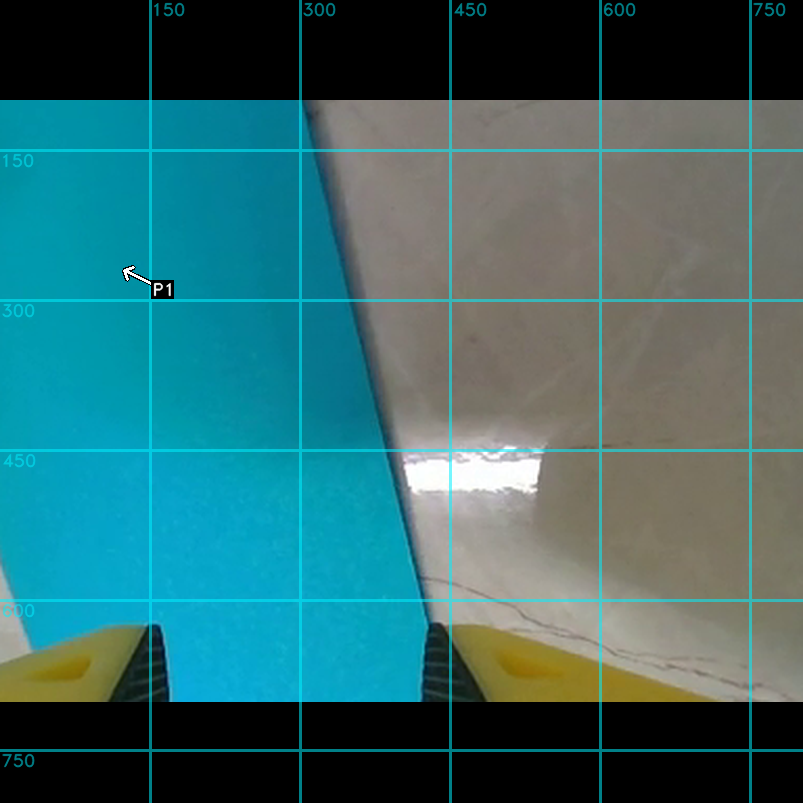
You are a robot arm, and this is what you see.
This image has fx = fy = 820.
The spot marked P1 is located 62 millimeters from the end effector's fingertips.
